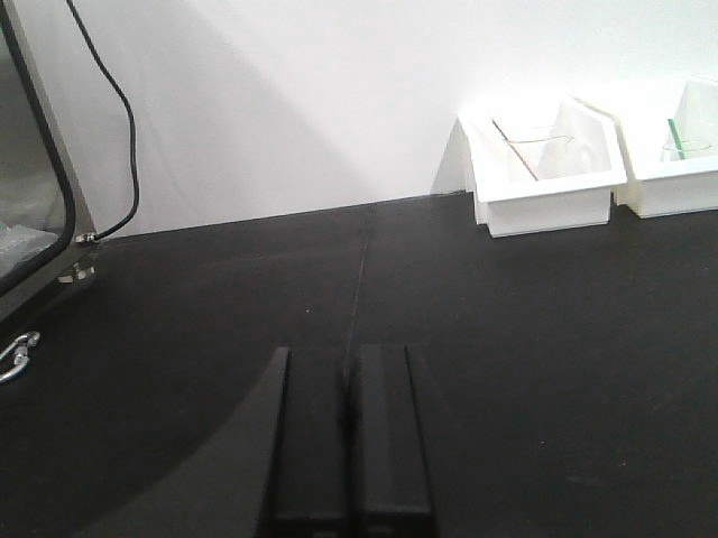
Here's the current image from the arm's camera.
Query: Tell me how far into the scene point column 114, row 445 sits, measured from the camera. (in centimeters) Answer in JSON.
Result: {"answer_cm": 41.8}
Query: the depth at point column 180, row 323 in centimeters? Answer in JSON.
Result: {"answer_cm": 59.5}
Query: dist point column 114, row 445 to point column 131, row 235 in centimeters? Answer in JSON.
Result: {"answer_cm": 58.2}
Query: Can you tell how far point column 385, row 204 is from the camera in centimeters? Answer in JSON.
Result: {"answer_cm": 84.8}
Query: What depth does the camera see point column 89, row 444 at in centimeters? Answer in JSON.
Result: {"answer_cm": 42.5}
